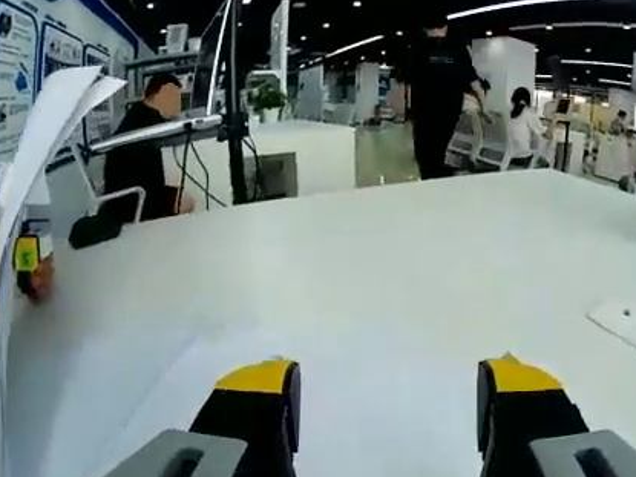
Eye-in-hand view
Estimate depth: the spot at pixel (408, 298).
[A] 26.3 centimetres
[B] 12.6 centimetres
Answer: A
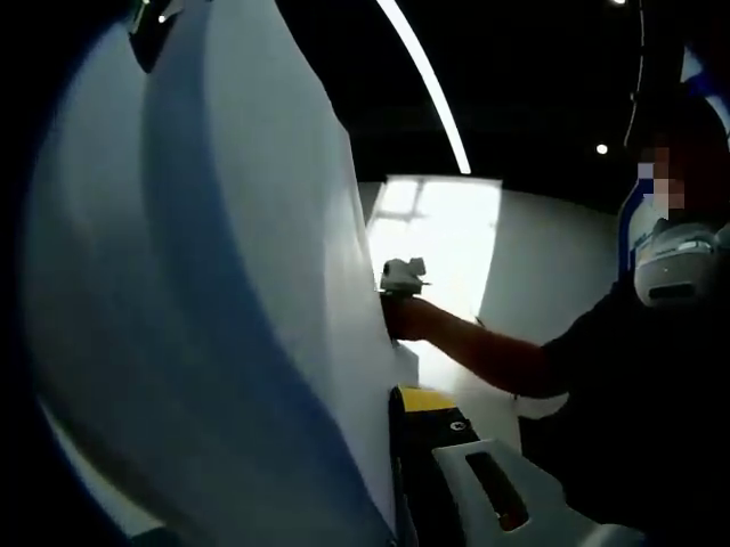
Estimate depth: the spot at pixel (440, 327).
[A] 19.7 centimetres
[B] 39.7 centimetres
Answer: B
